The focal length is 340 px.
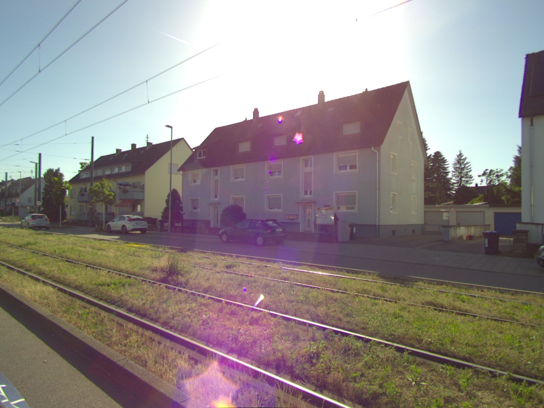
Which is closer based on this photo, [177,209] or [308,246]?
[308,246]

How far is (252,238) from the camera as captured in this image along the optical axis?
1715 centimetres

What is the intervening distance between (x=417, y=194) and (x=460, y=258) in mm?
17038

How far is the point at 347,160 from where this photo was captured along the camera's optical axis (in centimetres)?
2475

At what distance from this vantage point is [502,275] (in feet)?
31.0

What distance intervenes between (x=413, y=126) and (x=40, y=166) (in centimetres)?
4967

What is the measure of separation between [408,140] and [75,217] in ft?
170

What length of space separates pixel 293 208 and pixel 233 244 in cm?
1025

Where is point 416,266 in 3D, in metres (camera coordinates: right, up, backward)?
(4.62, -1.94, -11.09)

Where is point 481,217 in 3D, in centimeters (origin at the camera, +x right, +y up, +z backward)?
(2037, -130, -3382)

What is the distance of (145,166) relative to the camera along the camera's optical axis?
144 feet

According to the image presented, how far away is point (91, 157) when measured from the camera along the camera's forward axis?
1477 inches

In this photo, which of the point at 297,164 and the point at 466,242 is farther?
the point at 297,164

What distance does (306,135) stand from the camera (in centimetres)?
2839

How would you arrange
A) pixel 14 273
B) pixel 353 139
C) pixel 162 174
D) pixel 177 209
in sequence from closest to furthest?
pixel 14 273
pixel 353 139
pixel 177 209
pixel 162 174

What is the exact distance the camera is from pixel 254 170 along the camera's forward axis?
30117 millimetres

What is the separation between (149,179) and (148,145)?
10433 millimetres

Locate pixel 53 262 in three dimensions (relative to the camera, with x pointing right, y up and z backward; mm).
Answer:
(-6028, -1586, -9152)

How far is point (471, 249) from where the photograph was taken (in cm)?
1577

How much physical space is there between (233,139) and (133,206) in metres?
17.9

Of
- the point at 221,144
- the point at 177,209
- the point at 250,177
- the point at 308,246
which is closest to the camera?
the point at 308,246

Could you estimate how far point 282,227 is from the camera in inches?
674

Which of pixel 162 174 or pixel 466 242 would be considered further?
pixel 162 174
